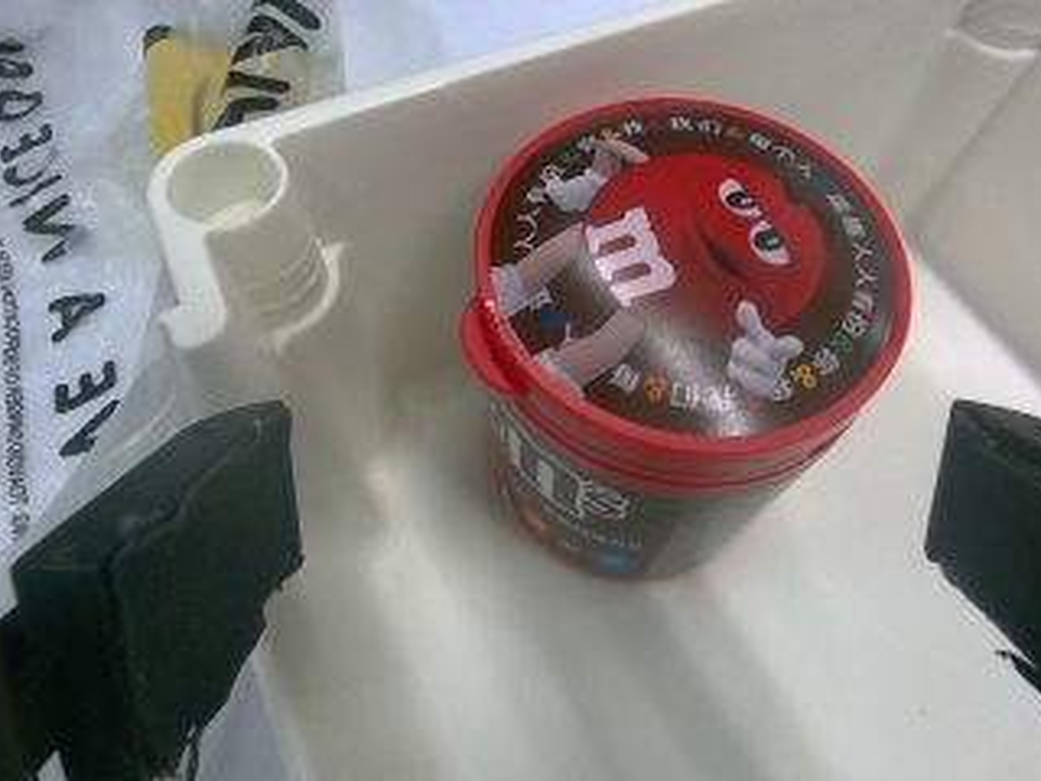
### Is the red lid's width bigger than 31 mm?
(A) Yes (B) No
A

